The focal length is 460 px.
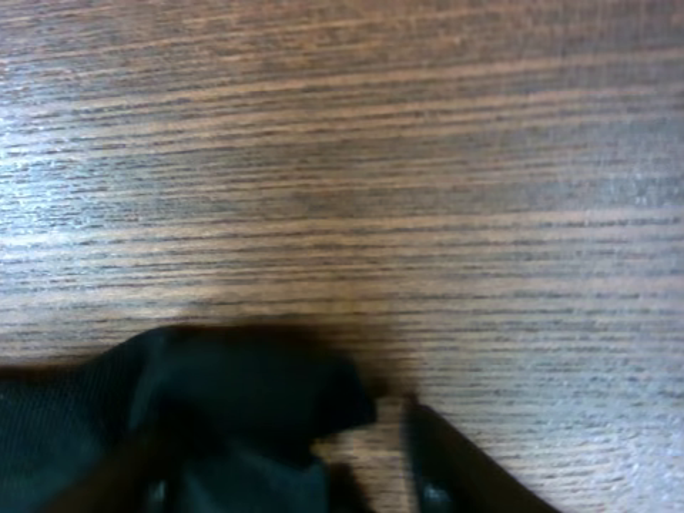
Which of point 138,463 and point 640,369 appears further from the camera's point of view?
point 640,369

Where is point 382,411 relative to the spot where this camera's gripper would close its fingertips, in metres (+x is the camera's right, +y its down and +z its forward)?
(0.017, -0.002, 0.004)

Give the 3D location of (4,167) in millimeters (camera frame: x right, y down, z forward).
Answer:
(-66, -18, 85)

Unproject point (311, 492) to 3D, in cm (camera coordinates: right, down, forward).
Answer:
(-0.7, 5.0, 9.8)

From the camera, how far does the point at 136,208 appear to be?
0.087 meters

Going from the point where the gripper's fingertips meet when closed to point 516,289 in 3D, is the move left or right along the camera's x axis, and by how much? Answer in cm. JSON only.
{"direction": "right", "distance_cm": 4.2}

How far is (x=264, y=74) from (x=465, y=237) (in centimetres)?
4.8

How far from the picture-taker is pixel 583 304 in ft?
0.308

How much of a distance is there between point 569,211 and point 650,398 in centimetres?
4.4

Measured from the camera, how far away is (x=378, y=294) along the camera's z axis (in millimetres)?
92

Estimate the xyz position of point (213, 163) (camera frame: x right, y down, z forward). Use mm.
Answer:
(-25, -18, 86)

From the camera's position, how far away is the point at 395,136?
8.5 cm

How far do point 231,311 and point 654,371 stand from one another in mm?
86

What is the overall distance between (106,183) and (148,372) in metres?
0.039

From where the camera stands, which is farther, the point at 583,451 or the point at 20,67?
the point at 583,451

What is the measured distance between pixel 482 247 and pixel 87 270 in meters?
0.079

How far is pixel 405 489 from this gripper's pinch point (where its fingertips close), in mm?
29

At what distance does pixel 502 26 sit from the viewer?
0.082 metres

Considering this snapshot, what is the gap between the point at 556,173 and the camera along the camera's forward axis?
88mm

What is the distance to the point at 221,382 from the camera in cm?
9.1

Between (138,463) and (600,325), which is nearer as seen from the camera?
(138,463)

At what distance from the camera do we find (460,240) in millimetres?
90

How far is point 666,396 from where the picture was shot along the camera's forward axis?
0.099m

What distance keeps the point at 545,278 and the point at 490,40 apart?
0.045m
